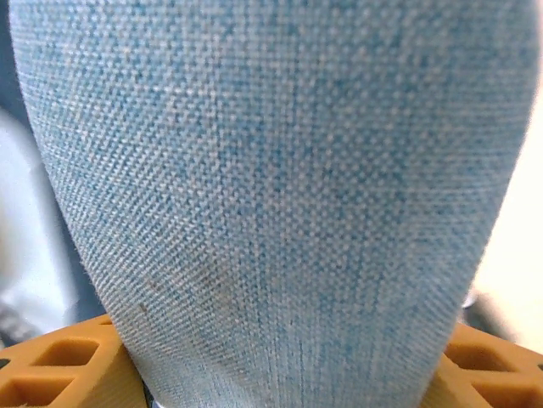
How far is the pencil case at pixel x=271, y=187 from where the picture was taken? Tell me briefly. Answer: Looks like 0.047 m.
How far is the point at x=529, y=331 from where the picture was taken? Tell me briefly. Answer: Looks like 0.154 m.
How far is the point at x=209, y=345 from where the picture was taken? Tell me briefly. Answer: Looks like 0.059 m.
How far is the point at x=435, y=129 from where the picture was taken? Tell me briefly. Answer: Looks like 0.042 m.
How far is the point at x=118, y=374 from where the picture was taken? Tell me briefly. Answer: Looks like 0.062 m.
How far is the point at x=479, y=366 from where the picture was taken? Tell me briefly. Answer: Looks like 0.065 m.
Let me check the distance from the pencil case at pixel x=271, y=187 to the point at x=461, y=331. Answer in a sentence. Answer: My estimate is 0.059 m.
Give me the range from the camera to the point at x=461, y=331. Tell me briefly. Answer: 0.074 m or so.
